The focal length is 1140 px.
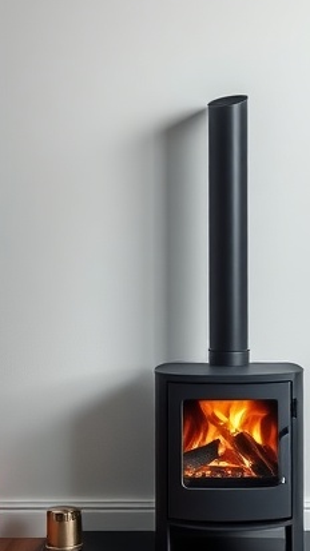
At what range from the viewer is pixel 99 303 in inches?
147

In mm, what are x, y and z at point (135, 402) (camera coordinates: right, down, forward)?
(-61, 411, 3741)

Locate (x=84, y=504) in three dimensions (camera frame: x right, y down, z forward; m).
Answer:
(-0.22, 0.74, 3.76)

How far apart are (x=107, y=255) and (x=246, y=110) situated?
2.16ft

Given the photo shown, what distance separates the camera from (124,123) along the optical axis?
3694 millimetres

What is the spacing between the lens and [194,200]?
12.2 ft

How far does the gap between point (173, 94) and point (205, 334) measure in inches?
31.0

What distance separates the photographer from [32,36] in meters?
3.69

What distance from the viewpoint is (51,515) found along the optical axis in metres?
3.52

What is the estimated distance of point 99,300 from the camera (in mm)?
3729

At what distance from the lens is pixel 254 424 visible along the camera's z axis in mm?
3446

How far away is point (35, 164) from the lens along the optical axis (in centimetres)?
371

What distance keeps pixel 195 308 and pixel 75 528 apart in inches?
30.7

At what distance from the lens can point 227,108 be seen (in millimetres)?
3442

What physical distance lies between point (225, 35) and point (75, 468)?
1490 mm

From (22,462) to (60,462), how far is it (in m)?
0.12

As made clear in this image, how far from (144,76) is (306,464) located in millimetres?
1367

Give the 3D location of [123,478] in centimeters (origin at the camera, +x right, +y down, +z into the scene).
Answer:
(-10, 66, 376)
